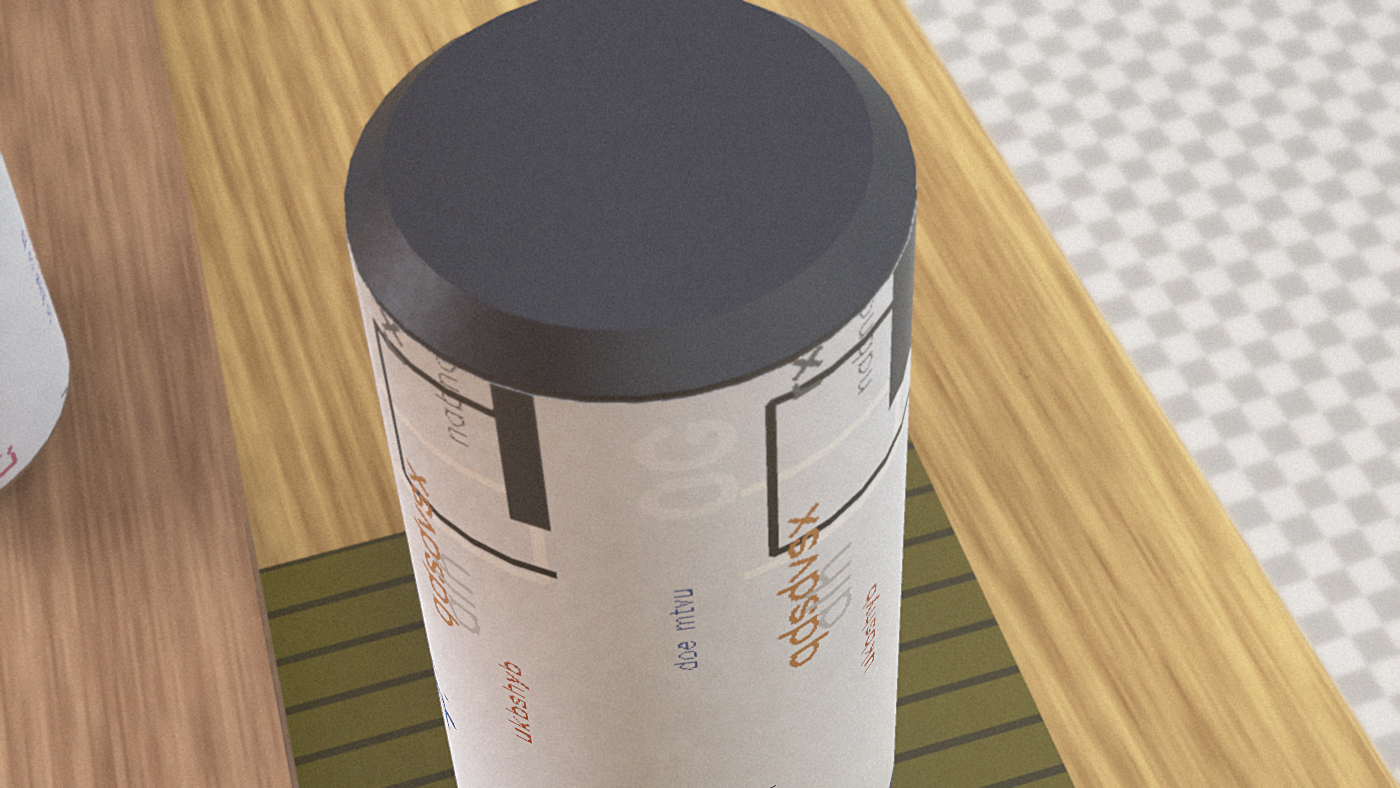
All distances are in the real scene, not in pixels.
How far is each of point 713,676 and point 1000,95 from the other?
1.261 m

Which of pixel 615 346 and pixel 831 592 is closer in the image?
pixel 615 346

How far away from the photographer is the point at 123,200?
39.8cm

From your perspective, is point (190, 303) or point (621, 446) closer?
point (621, 446)

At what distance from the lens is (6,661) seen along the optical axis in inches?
13.48

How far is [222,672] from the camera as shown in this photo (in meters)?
0.340

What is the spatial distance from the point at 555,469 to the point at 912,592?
14.4 cm

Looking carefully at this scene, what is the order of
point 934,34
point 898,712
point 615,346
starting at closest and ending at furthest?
1. point 615,346
2. point 898,712
3. point 934,34

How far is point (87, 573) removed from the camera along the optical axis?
35.1 centimetres

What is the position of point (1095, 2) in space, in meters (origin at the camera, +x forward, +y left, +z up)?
(1.534, -0.238, 0.235)

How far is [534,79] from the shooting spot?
23.9 cm

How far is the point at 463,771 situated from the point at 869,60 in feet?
0.608

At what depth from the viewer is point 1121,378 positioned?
389 millimetres

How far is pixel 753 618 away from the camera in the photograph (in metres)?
0.248

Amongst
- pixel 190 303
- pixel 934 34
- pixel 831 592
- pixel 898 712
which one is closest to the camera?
pixel 831 592

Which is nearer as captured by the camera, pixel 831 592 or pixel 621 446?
pixel 621 446

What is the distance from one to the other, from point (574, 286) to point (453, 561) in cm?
4.0

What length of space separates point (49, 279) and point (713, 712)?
17.1 centimetres

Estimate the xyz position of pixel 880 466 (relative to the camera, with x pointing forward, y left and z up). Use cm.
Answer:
(24.8, -1.8, -0.7)

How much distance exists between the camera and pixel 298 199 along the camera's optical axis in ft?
1.378

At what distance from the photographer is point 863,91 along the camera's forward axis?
0.238m

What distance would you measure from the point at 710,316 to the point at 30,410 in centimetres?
16.5

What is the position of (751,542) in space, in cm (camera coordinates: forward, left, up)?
(23.8, -0.5, -1.4)
